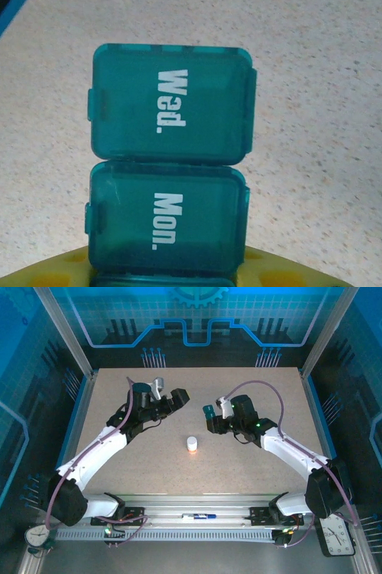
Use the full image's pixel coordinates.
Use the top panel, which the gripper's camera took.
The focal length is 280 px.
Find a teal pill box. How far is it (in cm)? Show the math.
Pixel: (168, 195)
Endpoints: (86, 216), (246, 223)
Apparent span = √((246 − 86)² + (223 − 216)²) = 160 px
True span ≈ 4.0 cm
Depth = focal length × true span / apparent span = 280 × 4.0 / 160 = 7.0 cm
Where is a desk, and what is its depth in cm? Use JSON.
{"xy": [329, 87], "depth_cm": 26.1}
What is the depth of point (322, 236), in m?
0.222
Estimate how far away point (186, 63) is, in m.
0.065
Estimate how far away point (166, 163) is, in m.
0.069
